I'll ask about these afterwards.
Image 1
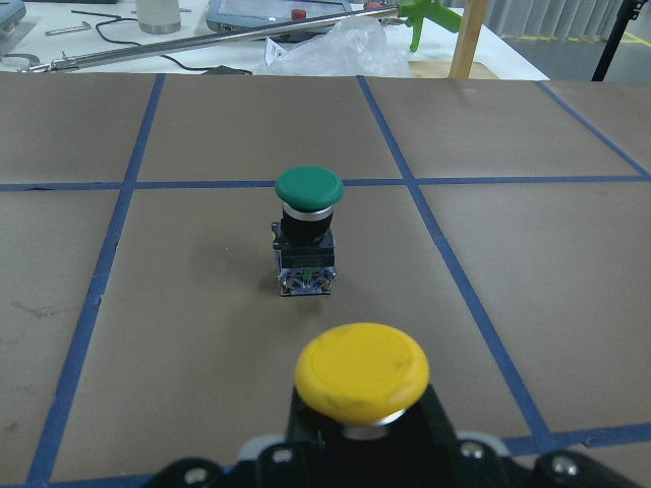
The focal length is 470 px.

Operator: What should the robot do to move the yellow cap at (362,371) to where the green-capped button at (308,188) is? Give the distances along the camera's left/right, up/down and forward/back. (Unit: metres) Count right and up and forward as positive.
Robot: -0.022, 0.068, 0.121
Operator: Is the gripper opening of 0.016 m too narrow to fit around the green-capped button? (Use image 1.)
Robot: yes
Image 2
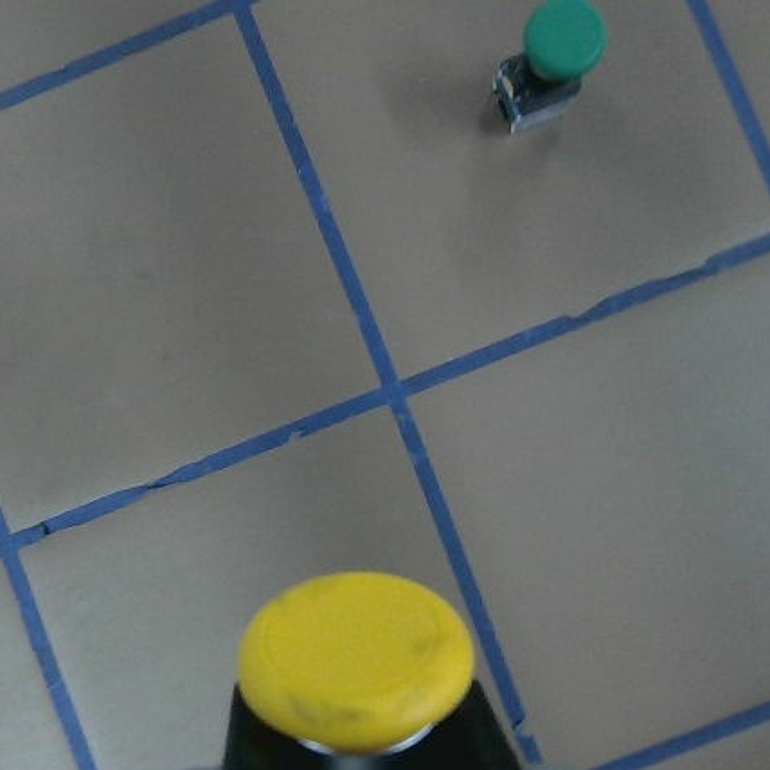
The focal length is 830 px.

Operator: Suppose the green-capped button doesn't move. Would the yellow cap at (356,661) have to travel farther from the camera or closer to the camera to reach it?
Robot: farther
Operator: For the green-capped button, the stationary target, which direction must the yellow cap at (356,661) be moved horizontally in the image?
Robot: right
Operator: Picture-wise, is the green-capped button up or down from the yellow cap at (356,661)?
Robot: up
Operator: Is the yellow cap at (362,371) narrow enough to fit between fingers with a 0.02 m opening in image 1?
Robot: no
